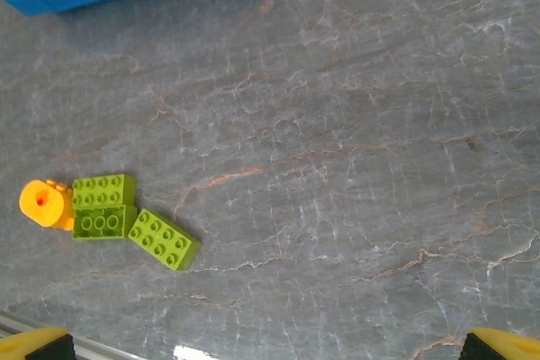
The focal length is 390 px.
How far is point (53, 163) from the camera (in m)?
0.45
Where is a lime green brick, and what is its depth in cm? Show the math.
Position in the image: (109, 222)
Edge pixels: (104, 207), (104, 238)
Apparent span = 238 − 207 = 31 px
Actual span ≈ 3.1 cm
Depth = focal length × actual span / apparent span = 390 × 3.1 / 31 = 39.0 cm
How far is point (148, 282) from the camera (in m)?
0.38
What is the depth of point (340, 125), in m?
0.34
